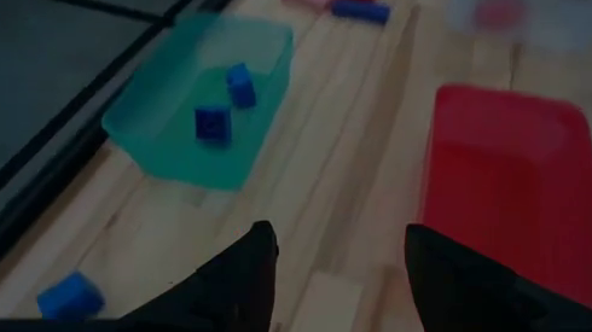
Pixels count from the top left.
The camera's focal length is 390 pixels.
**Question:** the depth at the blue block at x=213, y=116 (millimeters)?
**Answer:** 378

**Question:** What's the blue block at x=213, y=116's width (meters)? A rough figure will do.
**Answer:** 0.03

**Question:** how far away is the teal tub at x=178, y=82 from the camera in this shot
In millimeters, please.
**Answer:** 435

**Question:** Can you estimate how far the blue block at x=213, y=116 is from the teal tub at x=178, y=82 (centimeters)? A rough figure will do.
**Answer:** 9

